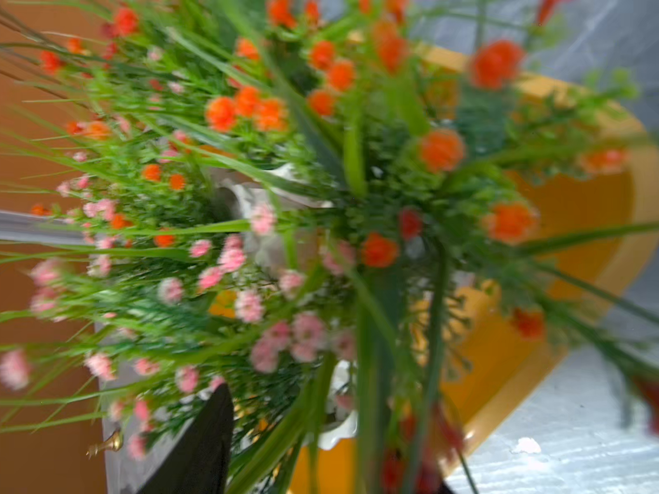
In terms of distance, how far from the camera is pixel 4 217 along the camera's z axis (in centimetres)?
52.4

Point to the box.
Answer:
[576,223]

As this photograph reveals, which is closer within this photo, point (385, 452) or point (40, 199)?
point (385, 452)

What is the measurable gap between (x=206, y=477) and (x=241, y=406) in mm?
40

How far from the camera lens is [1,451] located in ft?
1.31

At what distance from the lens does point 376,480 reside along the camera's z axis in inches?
2.64

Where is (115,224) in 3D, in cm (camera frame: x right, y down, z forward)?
(-11.1, -1.1, 13.0)

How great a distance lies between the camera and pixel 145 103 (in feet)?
0.39

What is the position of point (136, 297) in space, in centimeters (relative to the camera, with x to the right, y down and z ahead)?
(-9.3, 2.2, 12.2)

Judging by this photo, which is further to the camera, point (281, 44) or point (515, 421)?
point (515, 421)

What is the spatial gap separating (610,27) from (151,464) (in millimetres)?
622

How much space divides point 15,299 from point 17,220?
0.17 meters

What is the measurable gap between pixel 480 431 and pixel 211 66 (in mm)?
175

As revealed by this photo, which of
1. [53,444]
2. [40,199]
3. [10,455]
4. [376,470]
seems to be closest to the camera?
[376,470]

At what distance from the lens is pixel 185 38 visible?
89 mm

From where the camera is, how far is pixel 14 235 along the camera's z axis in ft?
1.77

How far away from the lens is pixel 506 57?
2.35 inches

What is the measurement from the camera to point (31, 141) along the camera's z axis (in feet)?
1.48
